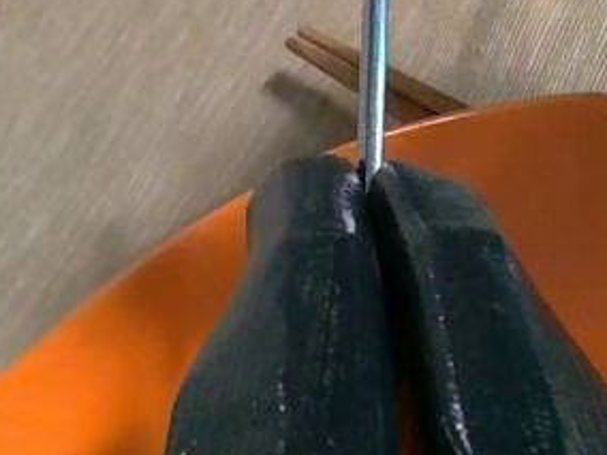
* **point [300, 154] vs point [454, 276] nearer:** point [454, 276]
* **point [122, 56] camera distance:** 0.323m
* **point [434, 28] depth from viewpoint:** 0.266m
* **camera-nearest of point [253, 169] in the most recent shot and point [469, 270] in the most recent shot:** point [469, 270] in the most recent shot
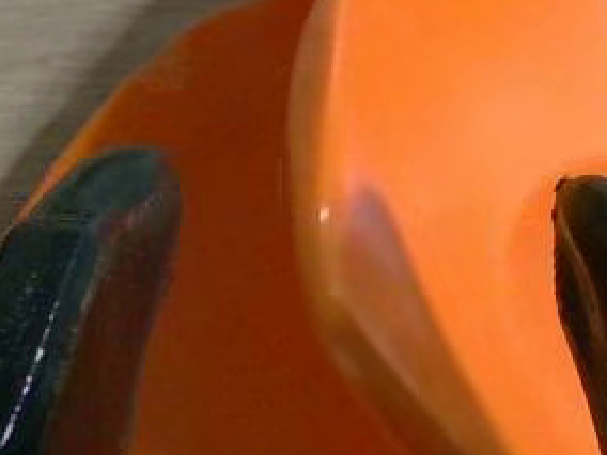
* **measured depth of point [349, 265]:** 0.106m
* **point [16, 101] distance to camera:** 0.199m
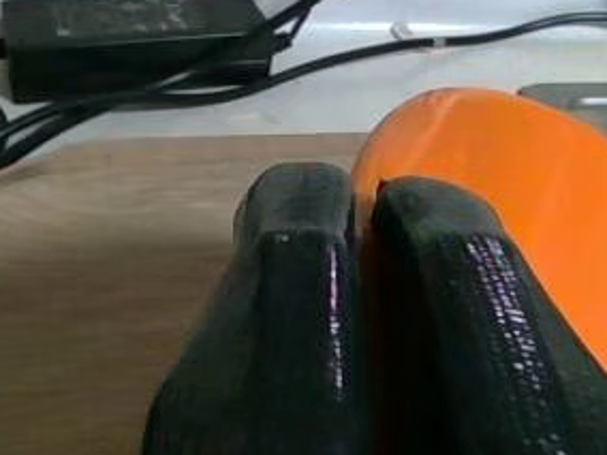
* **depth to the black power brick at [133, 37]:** 0.413m
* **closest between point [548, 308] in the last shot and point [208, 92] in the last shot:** point [548, 308] in the last shot
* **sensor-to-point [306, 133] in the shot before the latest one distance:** 0.117m
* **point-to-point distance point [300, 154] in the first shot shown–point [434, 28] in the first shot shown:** 0.058m
